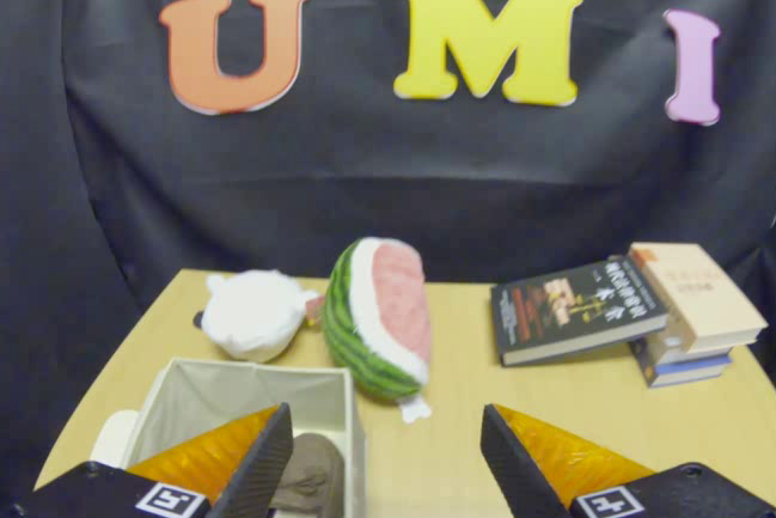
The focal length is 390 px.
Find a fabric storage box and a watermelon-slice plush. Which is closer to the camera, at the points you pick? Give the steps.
Fabric storage box: at (208, 391), depth ≈ 35.9 cm
Watermelon-slice plush: at (373, 299), depth ≈ 48.7 cm
Comparison: 35.9 < 48.7
Answer: fabric storage box
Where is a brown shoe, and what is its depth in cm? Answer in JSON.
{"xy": [293, 511], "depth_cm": 29.8}
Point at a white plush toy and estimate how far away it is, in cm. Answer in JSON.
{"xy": [256, 308], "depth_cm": 51.0}
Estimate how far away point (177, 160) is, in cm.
72.4
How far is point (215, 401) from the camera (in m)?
0.370
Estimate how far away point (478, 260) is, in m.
0.848
